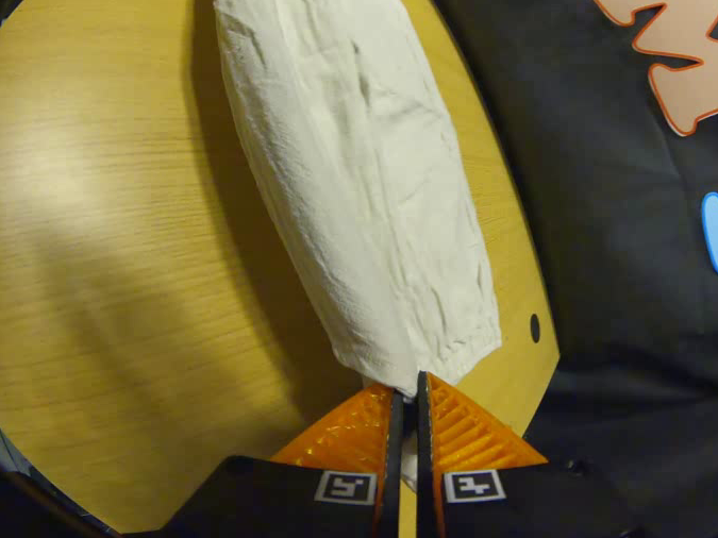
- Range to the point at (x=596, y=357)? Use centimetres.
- 58.1 cm.
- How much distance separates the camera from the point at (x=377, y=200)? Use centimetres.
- 23.2 cm.
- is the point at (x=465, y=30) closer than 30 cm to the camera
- No.
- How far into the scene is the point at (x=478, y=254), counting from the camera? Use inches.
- 14.3 in.
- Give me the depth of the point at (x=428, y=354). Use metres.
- 0.256 m.
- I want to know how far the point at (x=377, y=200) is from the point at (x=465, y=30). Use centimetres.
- 57.9 cm.
